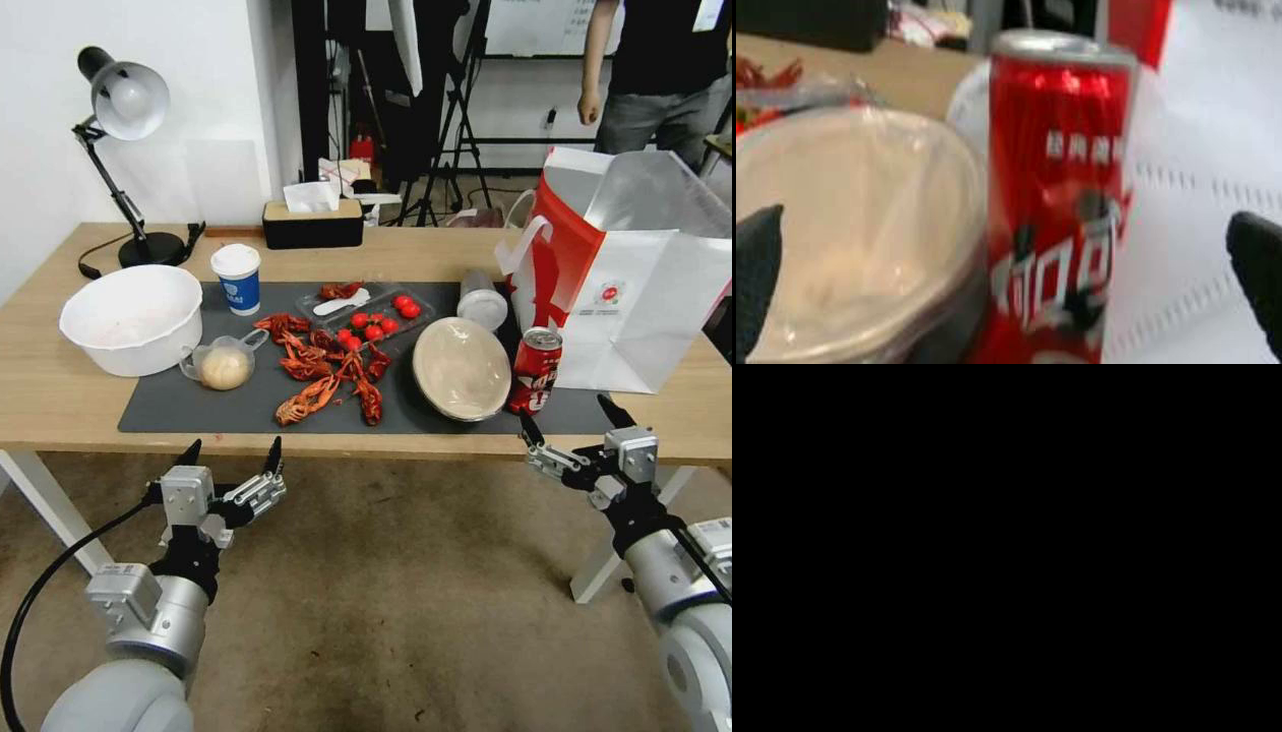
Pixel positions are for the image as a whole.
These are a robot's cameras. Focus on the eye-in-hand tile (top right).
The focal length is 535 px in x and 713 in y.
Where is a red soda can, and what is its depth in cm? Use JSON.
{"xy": [1048, 259], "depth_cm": 19.4}
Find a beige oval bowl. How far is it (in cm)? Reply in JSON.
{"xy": [834, 233], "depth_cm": 29.3}
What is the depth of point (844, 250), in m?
0.29
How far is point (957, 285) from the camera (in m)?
0.23
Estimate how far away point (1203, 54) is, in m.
0.22
